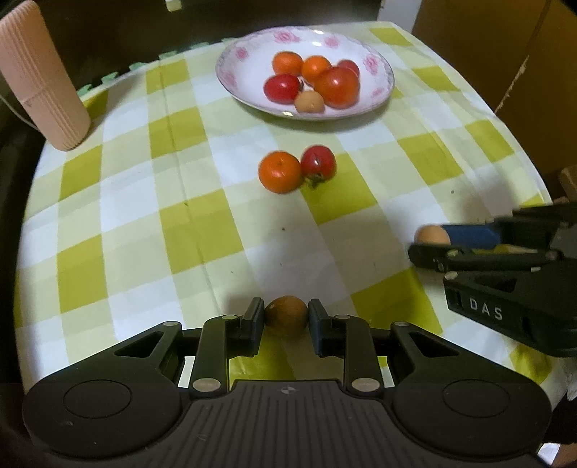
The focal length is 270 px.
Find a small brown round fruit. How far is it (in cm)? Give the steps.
Location: (287, 315)
Endpoints: (286, 295), (286, 336)
Apparent size = 336 - 295 = 41 px
Actual size ~ 2.3 cm
Depth = focal length * actual size / apparent size = 270 * 2.3 / 41 = 15.1 cm
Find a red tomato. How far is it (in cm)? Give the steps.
Location: (318, 163)
Endpoints: (315, 145), (322, 182)
Apparent size = sqrt((322 - 315)**2 + (182 - 145)**2) = 38 px
Actual size ~ 2.9 cm
Depth = focal length * actual size / apparent size = 270 * 2.9 / 38 = 20.6 cm
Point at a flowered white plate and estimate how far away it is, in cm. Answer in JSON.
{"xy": [231, 77], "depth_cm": 22.7}
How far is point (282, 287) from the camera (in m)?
0.177
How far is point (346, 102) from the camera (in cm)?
21.5
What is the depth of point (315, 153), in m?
0.193
